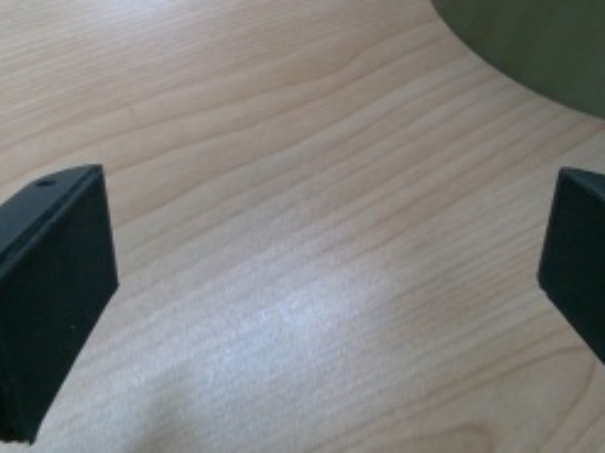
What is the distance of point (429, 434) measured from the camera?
131 mm

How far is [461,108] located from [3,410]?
167 millimetres

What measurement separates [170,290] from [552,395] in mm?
104

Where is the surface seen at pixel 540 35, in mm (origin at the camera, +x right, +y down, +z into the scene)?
(81, -65, 179)

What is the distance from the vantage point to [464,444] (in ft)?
0.427

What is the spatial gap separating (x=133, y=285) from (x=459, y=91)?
0.431 feet

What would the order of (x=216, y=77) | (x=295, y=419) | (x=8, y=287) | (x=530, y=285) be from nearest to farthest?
(x=8, y=287)
(x=295, y=419)
(x=530, y=285)
(x=216, y=77)

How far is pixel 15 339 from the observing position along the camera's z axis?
0.225 feet

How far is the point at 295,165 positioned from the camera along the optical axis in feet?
0.560

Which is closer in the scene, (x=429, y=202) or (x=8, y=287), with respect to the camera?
(x=8, y=287)

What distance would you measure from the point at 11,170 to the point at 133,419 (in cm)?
8.7

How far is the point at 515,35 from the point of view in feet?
0.612

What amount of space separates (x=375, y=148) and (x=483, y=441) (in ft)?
0.306

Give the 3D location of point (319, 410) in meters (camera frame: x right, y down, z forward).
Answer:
(0.004, 0.045, 0.132)

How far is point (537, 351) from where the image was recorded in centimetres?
14.4

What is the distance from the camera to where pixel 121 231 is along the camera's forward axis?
0.154 meters

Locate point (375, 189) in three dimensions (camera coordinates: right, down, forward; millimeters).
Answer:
(23, -12, 168)

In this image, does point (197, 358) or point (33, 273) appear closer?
point (33, 273)

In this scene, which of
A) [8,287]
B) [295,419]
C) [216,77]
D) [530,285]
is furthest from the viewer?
[216,77]

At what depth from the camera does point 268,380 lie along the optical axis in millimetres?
135

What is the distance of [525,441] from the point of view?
132 millimetres

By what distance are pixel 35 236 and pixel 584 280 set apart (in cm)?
8.8
